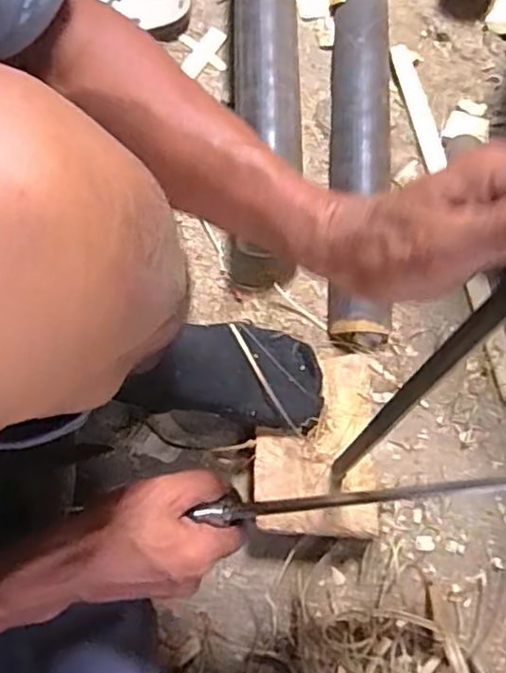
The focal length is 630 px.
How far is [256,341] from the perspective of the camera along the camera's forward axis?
60.7 cm

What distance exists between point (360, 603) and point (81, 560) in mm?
315

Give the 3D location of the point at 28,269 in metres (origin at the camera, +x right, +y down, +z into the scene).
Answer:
(-0.053, -0.016, 0.152)

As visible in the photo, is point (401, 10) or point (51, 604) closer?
point (51, 604)

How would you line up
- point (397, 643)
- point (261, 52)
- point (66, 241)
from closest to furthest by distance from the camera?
point (66, 241), point (397, 643), point (261, 52)

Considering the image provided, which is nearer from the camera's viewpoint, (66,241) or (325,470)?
(66,241)

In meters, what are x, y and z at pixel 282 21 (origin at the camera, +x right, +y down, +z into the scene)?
(0.033, -0.354, 0.694)

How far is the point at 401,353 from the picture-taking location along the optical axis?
0.665 m

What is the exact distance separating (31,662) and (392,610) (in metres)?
0.328

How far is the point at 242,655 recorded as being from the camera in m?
0.606

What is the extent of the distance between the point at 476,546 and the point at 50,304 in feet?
1.861

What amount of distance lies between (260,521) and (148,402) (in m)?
0.152

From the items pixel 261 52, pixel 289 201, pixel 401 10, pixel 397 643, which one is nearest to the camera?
pixel 289 201

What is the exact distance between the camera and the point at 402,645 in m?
0.593

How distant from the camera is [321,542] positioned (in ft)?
2.066

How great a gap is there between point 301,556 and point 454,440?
0.192 metres

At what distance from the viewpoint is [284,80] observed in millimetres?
680

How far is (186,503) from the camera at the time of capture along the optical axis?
1.417 feet

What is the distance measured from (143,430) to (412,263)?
434mm

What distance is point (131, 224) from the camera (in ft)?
0.562

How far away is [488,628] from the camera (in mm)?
597

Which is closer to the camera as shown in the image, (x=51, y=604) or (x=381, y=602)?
(x=51, y=604)

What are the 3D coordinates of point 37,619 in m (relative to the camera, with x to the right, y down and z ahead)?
(-0.129, 0.170, 0.394)
